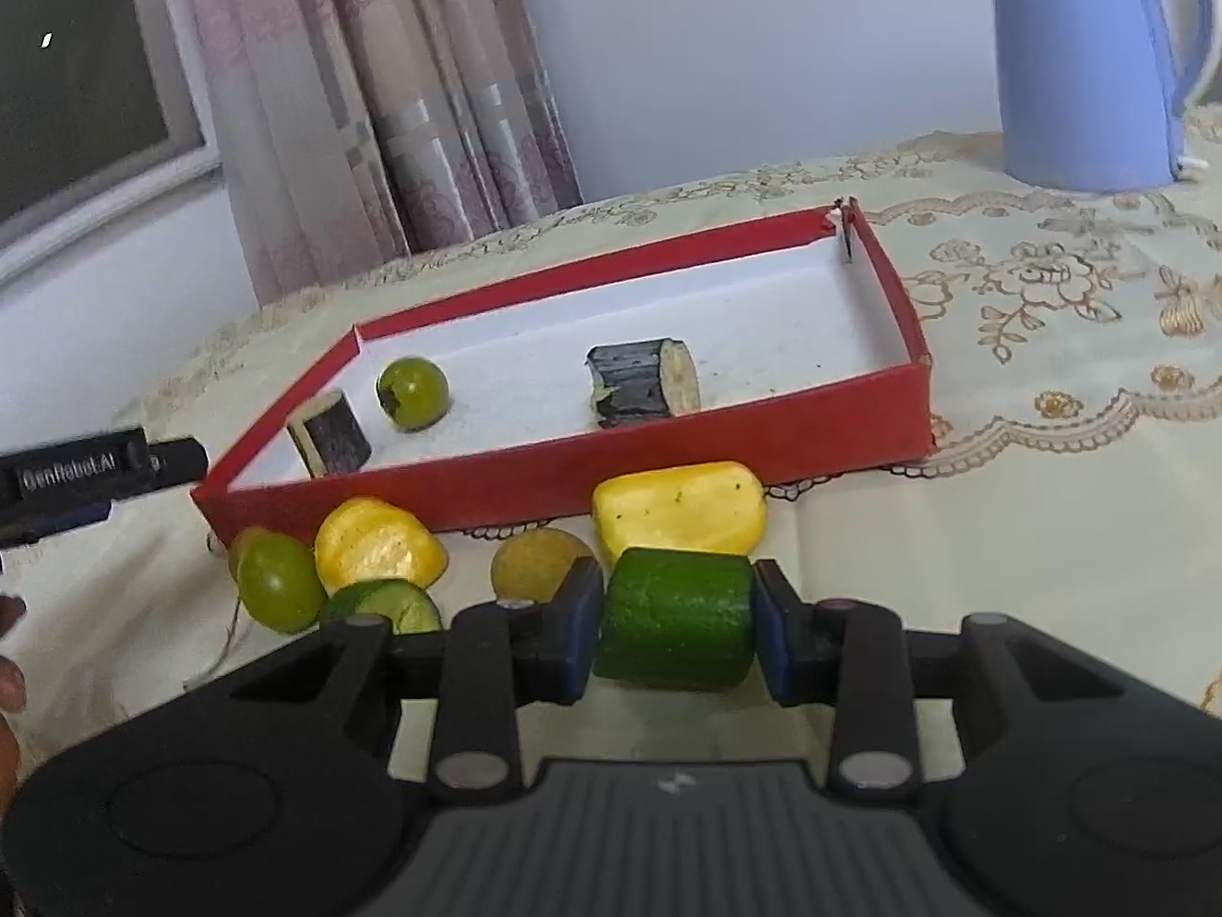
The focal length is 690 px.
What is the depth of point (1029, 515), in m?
0.181
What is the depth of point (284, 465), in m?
0.326
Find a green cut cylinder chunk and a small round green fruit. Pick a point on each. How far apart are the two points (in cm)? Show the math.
Green cut cylinder chunk: pixel (676, 620), depth ≈ 12.4 cm
Small round green fruit: pixel (411, 392), depth ≈ 31.5 cm
Offset across the image ≈ 13.5 cm
Depth offset = 31.5 − 12.4 = 19.1 cm
Total distance = √(offset across the image² + depth offset²) = √(13.5² + 19.1²) = 23.4 cm
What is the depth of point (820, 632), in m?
0.095
